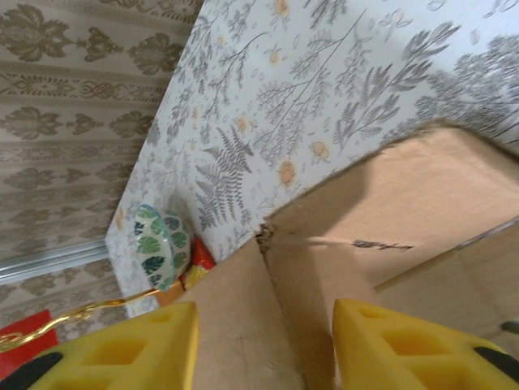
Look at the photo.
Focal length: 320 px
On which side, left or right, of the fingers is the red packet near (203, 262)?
left
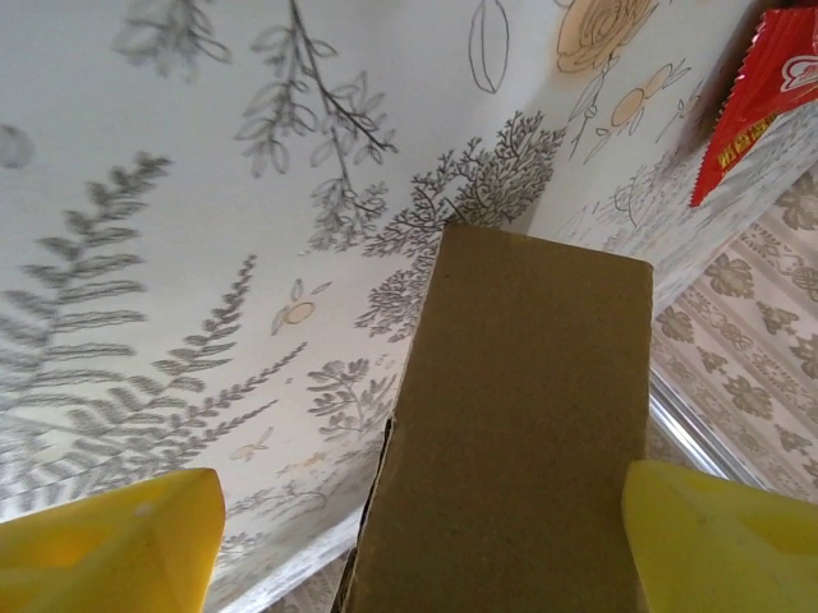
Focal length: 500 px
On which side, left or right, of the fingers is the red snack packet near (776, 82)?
right
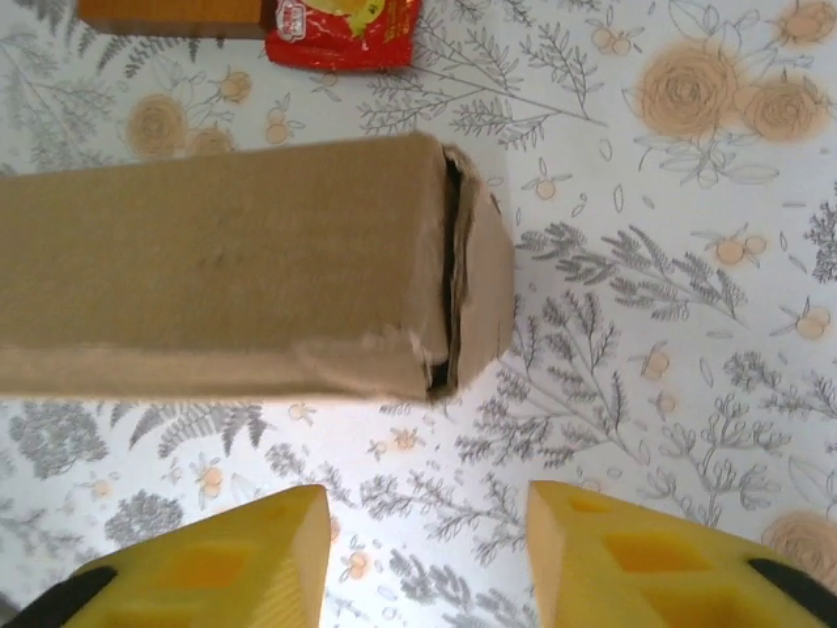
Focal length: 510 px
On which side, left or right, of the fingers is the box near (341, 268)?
left
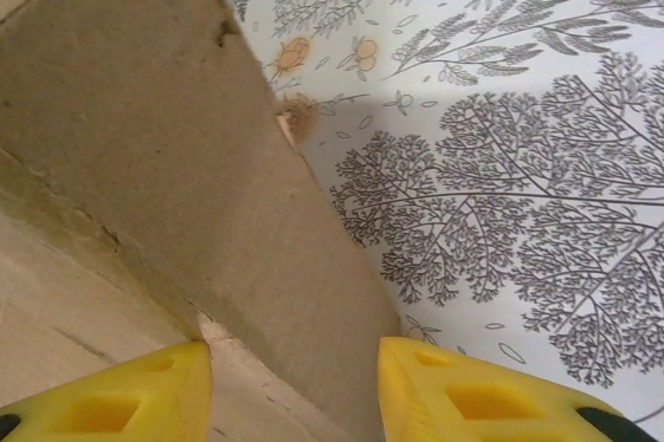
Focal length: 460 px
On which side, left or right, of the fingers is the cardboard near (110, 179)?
left
